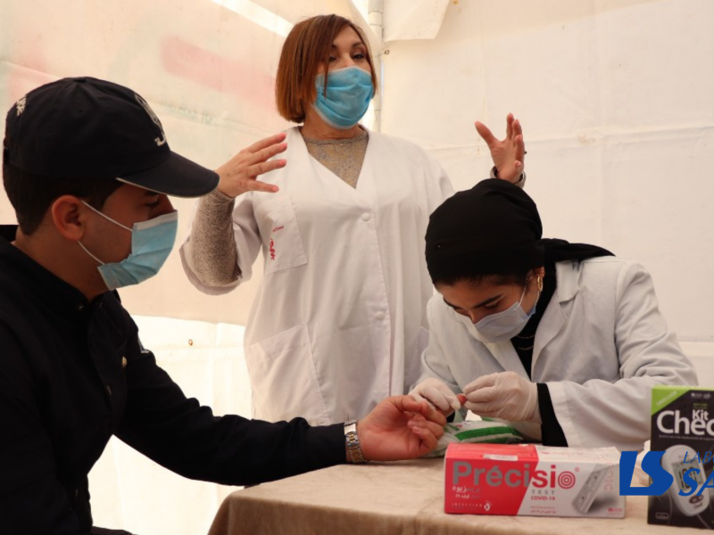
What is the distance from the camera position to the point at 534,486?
44.6 inches

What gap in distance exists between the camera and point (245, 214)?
229cm

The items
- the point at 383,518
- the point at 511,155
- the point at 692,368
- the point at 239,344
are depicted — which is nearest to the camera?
the point at 383,518

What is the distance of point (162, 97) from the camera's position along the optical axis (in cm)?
261

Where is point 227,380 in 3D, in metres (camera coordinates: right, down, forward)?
(-0.51, 0.44, 3.05)

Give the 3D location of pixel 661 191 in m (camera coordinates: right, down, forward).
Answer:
(1.18, -0.30, 3.04)

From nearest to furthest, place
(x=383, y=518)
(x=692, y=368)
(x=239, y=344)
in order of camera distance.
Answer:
(x=383, y=518), (x=692, y=368), (x=239, y=344)

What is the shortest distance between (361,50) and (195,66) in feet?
2.28

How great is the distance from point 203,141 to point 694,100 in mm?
1852

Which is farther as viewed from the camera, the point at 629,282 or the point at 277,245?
the point at 277,245

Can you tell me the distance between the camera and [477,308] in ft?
5.52

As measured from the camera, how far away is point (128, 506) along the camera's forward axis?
257cm

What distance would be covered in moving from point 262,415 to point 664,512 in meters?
1.47

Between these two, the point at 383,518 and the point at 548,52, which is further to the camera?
the point at 548,52

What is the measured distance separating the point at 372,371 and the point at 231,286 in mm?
487

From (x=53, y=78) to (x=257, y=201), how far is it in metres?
0.68

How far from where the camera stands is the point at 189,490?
286 cm

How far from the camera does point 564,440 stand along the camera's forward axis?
61.5 inches

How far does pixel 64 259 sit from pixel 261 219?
94 cm

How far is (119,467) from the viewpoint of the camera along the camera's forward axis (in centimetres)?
254

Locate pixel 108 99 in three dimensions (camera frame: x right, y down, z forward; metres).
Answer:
(-0.42, -0.28, 1.32)

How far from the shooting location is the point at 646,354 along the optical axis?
1660mm
